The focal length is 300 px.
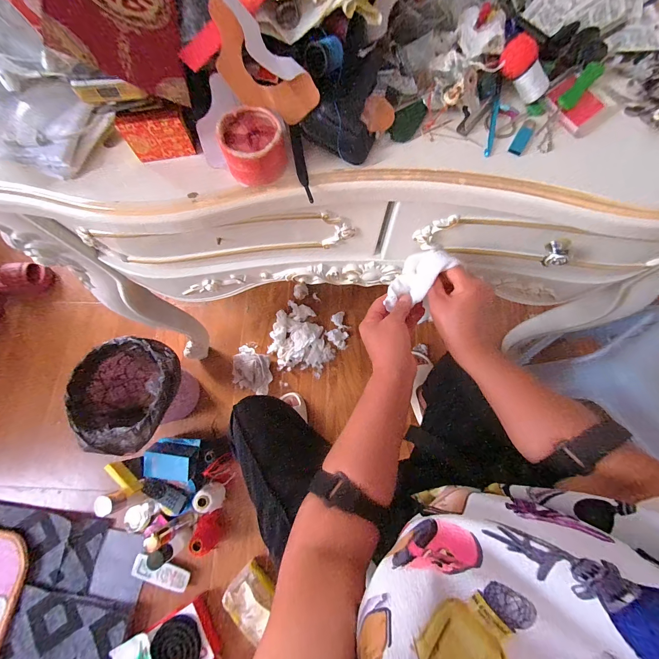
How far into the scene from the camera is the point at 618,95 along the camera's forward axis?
29.8cm

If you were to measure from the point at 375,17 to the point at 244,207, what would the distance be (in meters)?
0.185

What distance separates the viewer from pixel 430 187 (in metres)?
0.284

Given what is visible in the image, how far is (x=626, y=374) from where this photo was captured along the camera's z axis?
1.887ft

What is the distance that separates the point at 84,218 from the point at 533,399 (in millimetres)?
469

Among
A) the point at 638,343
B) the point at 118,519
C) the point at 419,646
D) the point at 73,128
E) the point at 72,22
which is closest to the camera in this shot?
the point at 419,646

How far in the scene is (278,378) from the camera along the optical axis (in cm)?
97.0

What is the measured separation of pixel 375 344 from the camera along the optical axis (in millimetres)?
334

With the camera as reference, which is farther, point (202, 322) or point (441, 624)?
point (202, 322)

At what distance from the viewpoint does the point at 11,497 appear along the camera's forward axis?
0.907m

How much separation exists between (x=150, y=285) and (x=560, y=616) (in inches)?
22.66

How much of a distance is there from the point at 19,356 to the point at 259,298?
0.886 metres

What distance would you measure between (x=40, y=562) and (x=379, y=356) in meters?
1.223

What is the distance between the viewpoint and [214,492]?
86.5 centimetres

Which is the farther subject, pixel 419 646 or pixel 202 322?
pixel 202 322

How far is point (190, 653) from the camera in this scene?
0.764 metres

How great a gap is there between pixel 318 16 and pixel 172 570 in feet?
3.805

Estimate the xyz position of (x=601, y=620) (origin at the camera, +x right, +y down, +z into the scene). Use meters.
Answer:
(0.132, 0.141, 0.143)

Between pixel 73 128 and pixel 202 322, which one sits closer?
pixel 73 128

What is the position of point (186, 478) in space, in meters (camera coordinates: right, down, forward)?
(-0.394, 0.412, 0.818)

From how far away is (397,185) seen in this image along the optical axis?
28.6cm

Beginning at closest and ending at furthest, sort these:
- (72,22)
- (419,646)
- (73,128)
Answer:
1. (419,646)
2. (72,22)
3. (73,128)

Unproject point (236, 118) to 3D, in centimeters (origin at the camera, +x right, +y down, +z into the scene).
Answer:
(-7.9, -18.1, 25.3)
